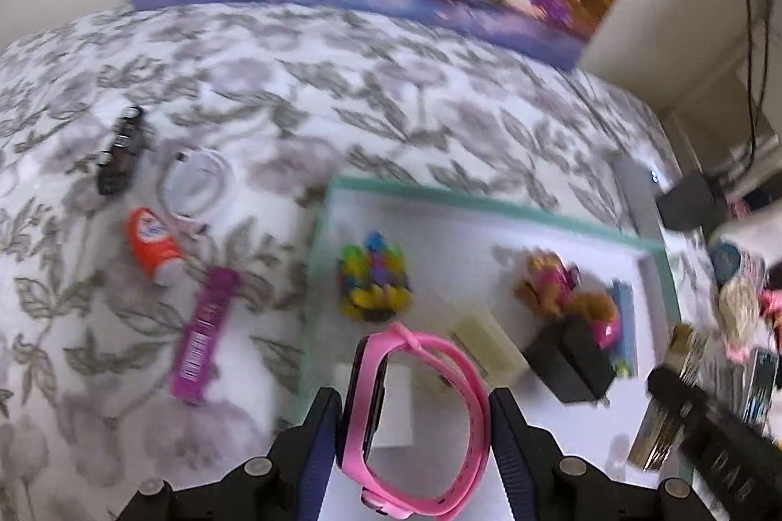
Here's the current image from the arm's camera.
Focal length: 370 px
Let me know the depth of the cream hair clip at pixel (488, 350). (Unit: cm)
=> Approximately 20.1cm.
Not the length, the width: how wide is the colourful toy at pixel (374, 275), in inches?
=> I'd put it at 1.4in.
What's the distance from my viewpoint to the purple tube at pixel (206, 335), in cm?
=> Around 18.2cm.
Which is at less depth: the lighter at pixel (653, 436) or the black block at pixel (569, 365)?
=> Closer: the lighter
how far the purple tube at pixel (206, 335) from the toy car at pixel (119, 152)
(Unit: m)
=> About 0.150m apart.
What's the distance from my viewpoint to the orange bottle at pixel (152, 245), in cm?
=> The depth is 17.7cm.
